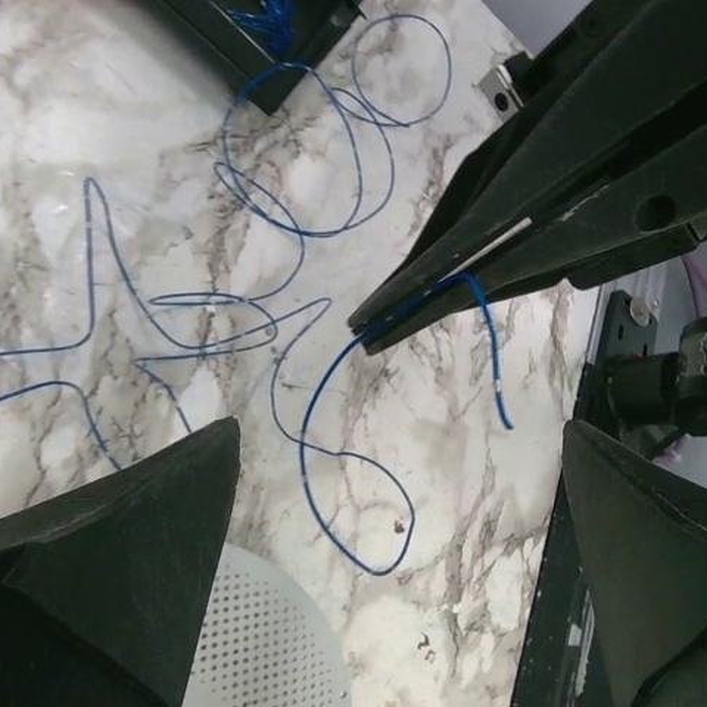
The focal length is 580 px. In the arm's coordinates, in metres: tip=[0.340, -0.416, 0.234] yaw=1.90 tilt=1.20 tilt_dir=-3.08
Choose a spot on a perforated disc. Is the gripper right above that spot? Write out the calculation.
Perforated disc: pixel (268, 651)
Spot straight below the gripper: (192, 470)
Error right in the image ≈ 0.025 m
Error up in the image ≈ -0.084 m
Image right, in the arm's axes = (cos(yaw), sin(yaw)) = (cos(1.90), sin(1.90)) = (-0.323, 0.946)
Image up, in the arm's axes = (-sin(yaw), cos(yaw)) = (-0.946, -0.323)
Move = error right × image right + error up × image up = 0.025 × (-0.323, 0.946) + (-0.084) × (-0.946, -0.323) = (0.071, 0.051) m
Target = tip + move = (0.340, -0.416) + (0.071, 0.051) = (0.411, -0.365) m
Distance to move = √(0.071² + 0.051²) = 0.087 m
Lined up (within 0.02 m)? 0.087 ≥ 0.02, so no
